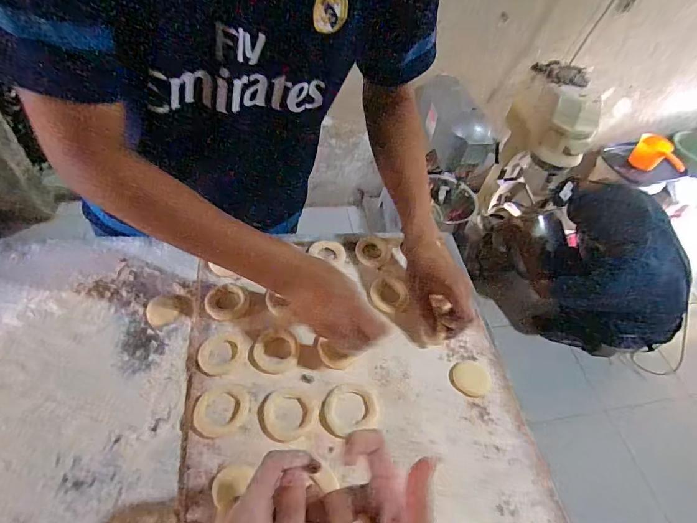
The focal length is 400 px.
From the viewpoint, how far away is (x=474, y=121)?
145.1 cm

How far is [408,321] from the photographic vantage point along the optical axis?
615mm

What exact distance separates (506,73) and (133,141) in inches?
64.37

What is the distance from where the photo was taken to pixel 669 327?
146.5cm

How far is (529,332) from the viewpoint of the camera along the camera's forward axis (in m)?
1.87

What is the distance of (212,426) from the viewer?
0.49 m

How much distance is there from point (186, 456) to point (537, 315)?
67.00 inches

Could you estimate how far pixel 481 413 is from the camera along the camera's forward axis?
541 millimetres

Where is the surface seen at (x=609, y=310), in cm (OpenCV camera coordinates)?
(104.6, 19.6, 161.8)

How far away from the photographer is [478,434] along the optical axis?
1.725 ft

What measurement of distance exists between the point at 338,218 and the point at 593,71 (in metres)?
1.29

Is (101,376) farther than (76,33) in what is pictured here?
Yes

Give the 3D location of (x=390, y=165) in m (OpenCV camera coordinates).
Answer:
(0.071, -0.161, 0.681)

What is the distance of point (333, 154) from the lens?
194.3cm

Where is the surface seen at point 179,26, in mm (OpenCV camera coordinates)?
(-204, -284, 488)

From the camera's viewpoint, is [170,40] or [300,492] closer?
[300,492]

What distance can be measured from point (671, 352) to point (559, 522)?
4.674 ft

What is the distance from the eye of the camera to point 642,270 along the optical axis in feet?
5.00

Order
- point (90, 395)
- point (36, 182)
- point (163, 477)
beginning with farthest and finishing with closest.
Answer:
point (36, 182)
point (90, 395)
point (163, 477)

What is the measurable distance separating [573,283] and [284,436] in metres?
1.60

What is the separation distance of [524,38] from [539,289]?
1.04 metres

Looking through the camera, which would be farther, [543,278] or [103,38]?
[543,278]

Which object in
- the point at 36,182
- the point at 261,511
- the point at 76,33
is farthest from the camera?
the point at 36,182
